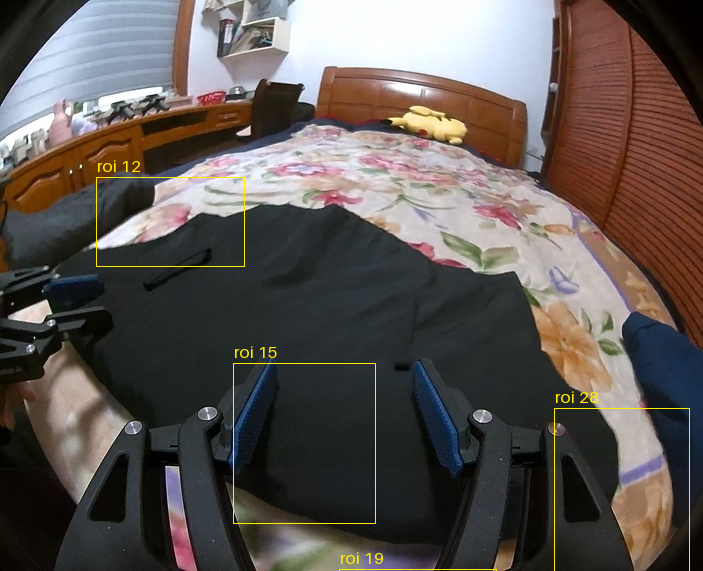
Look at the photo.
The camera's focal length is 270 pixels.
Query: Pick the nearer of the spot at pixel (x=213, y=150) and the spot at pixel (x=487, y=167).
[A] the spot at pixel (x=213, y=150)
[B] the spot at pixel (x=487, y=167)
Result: B
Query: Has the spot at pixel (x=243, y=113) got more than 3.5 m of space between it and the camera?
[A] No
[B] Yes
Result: A
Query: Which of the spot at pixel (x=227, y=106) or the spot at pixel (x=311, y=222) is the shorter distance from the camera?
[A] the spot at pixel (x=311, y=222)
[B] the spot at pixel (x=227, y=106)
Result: A
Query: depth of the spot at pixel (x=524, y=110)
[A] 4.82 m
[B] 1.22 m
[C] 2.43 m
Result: B
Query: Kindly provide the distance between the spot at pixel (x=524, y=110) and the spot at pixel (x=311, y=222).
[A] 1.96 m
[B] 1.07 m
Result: A
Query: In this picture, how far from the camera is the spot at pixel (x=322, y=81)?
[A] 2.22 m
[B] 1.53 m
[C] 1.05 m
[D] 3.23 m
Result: B
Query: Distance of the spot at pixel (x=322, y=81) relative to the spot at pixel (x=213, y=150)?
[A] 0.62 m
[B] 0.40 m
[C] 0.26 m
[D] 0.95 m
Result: D
